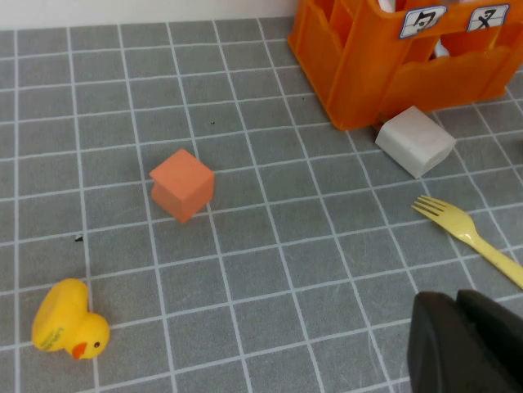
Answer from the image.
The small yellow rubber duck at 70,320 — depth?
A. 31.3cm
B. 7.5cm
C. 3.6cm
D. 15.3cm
A.
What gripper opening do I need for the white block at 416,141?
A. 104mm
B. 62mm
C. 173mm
B.
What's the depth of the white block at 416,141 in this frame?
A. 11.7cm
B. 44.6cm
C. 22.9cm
B.
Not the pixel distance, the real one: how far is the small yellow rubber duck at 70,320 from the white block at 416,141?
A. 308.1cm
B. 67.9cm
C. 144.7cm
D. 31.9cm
D.
